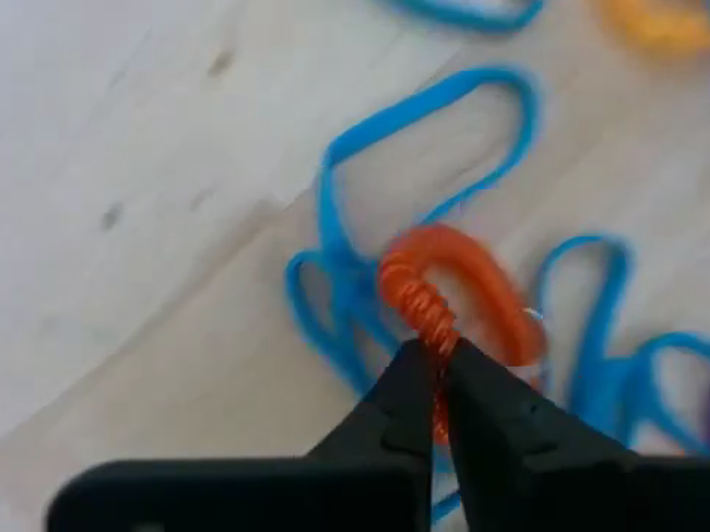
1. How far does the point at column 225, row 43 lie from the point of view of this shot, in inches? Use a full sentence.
The camera is separated from the point at column 225, row 43 by 4.9 inches.
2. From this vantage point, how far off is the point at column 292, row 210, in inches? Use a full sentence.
The photo places the point at column 292, row 210 at a depth of 4.9 inches.
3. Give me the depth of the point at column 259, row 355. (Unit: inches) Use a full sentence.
Looking through the camera, the point at column 259, row 355 is about 4.8 inches away.
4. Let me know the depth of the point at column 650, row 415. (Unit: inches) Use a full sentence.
The point at column 650, row 415 sits 5.2 inches from the camera.
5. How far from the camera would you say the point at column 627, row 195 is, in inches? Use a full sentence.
The camera depth at the point at column 627, row 195 is 5.4 inches.
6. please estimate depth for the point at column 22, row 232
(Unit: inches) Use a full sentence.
The range from the camera to the point at column 22, row 232 is 4.6 inches.
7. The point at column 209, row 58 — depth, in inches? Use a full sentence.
The distance between the camera and the point at column 209, row 58 comes out to 4.8 inches.
